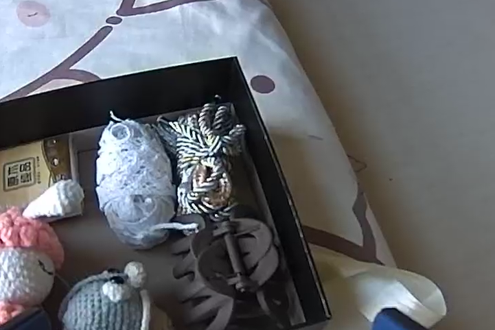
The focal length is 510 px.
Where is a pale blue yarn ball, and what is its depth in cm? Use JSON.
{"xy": [135, 185], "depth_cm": 30.3}
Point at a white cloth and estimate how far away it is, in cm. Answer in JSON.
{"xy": [397, 285], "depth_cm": 29.2}
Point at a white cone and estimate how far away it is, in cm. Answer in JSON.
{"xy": [56, 203], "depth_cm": 26.6}
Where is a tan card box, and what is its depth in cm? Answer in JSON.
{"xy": [5, 178], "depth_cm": 31.5}
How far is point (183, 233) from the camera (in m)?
0.312
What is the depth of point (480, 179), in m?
0.560
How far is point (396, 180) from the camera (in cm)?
55.7
